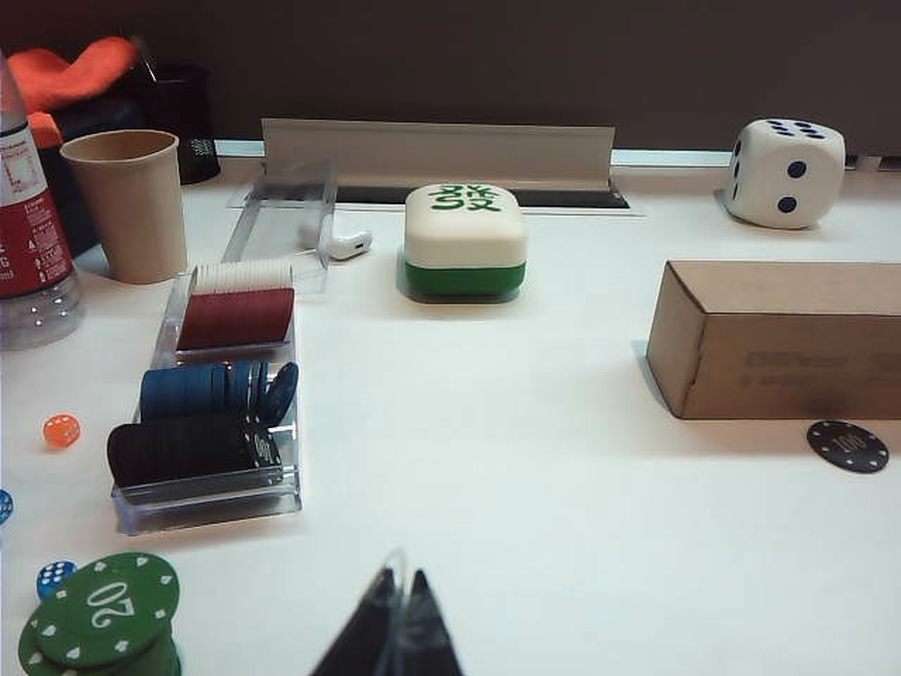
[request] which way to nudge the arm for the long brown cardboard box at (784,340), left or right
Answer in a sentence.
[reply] To center on the long brown cardboard box, the arm must translate right.
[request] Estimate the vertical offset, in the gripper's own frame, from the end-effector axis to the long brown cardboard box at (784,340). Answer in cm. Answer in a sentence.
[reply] The up/down offset of the long brown cardboard box at (784,340) from the tool axis, in the end effector's frame, is 8.1 cm down.
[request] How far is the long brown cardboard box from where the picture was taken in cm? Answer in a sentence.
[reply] The distance from the camera to the long brown cardboard box is 33.0 cm.
